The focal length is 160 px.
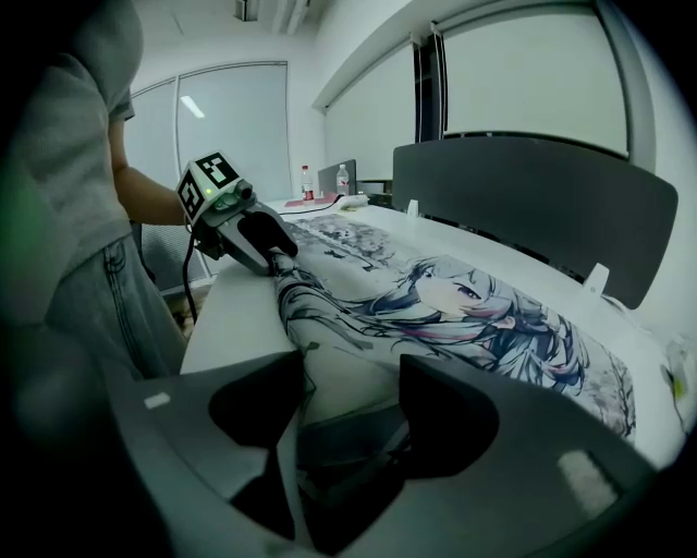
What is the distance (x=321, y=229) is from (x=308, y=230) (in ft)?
0.112

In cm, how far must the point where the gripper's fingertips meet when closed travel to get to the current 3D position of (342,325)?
3.0

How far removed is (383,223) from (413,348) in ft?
1.297

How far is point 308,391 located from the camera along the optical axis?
0.084m

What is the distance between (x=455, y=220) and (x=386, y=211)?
28.5cm

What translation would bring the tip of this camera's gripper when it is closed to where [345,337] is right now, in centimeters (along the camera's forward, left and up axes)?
(1.6, -0.2, 0.5)

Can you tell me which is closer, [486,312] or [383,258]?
[486,312]

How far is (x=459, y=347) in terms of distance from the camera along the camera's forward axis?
113 mm

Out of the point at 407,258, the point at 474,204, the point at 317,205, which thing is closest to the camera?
the point at 407,258

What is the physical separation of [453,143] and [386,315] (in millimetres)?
486

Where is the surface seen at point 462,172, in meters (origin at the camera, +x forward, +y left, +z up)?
(0.340, -0.285, 0.268)

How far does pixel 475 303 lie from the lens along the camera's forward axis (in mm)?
155

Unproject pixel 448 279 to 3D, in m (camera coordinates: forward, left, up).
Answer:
(0.200, -0.126, -0.005)

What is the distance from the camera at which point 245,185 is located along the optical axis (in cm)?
20.1

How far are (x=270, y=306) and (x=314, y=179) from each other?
1.839m

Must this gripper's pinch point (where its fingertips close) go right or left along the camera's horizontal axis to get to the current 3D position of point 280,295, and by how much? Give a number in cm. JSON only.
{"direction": "left", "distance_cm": 7.0}

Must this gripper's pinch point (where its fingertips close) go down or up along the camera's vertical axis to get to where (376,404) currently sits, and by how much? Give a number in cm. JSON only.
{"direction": "down", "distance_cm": 2.0}

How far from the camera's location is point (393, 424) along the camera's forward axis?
0.241ft

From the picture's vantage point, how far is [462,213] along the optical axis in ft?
1.266

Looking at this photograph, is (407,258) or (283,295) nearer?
(283,295)

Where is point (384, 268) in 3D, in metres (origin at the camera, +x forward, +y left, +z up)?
(0.229, -0.046, 0.010)

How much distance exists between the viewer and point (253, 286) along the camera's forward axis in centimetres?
19.8

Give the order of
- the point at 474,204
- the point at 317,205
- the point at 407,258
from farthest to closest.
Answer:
1. the point at 317,205
2. the point at 474,204
3. the point at 407,258

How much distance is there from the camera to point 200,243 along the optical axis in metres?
0.193

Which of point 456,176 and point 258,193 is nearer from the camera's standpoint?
point 456,176

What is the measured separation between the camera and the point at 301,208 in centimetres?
77.6

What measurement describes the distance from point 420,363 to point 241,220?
0.268 metres
